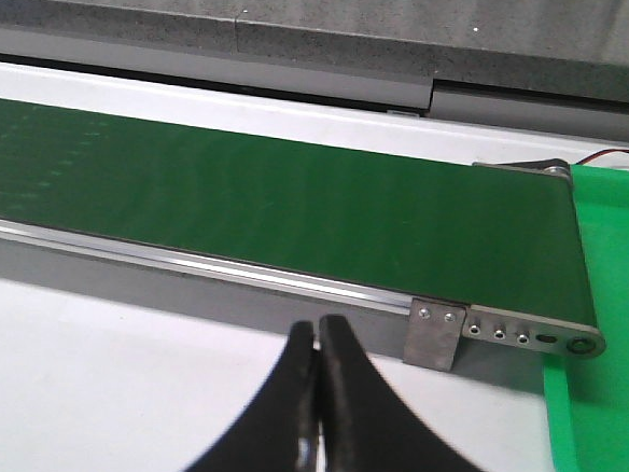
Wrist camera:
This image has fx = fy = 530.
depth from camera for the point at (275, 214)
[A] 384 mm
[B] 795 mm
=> A
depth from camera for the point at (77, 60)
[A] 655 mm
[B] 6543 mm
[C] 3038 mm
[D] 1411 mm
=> A
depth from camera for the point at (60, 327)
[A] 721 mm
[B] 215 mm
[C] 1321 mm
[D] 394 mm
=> D
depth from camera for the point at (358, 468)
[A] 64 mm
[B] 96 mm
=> A
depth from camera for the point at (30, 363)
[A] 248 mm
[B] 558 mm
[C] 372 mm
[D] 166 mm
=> C
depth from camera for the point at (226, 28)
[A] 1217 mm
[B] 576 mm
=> B
